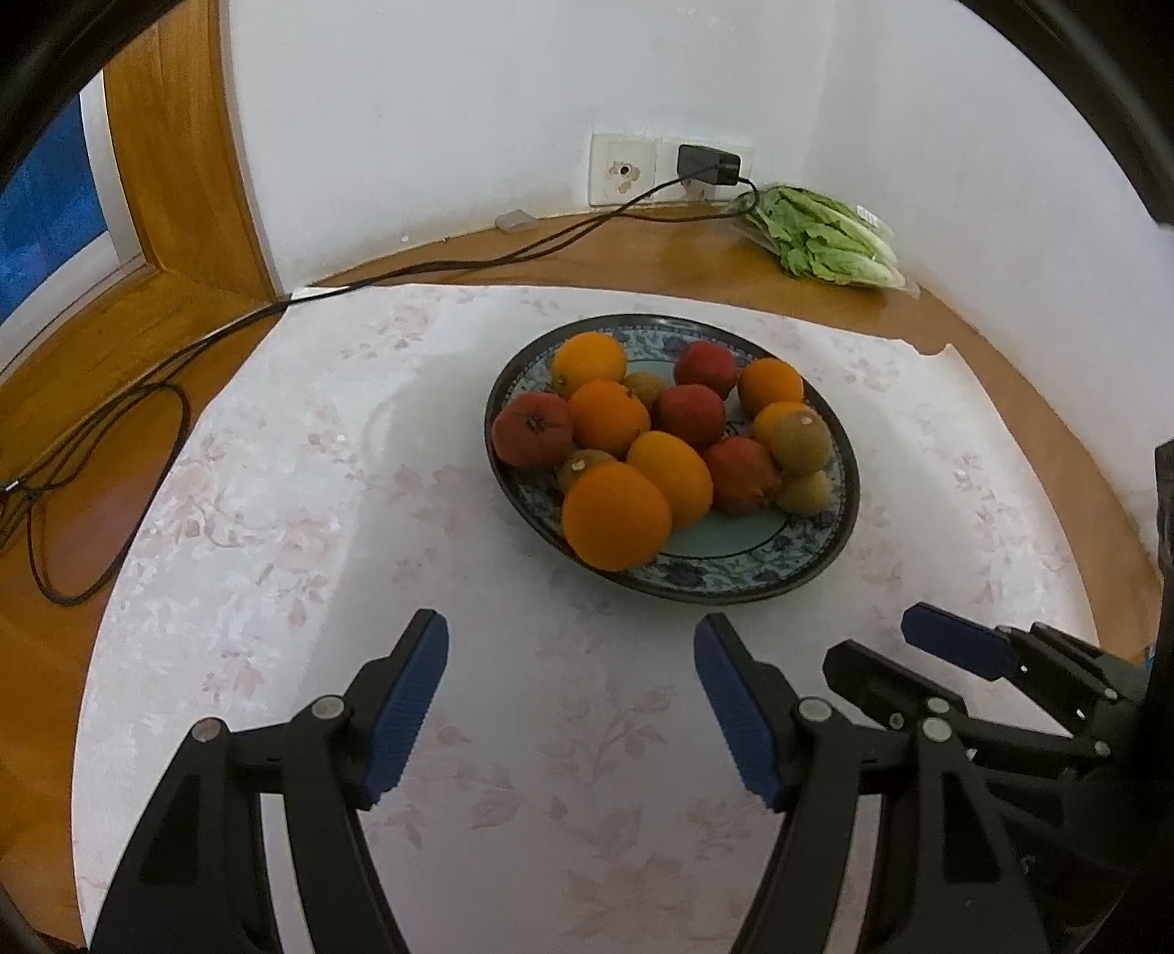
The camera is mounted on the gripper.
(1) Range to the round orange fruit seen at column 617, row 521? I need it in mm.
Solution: 135 mm
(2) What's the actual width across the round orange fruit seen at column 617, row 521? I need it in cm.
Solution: 3.4 cm
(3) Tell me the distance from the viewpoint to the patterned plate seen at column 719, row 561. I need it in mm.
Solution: 168 mm
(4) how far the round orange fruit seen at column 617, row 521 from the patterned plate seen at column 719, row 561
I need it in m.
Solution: 0.058 m
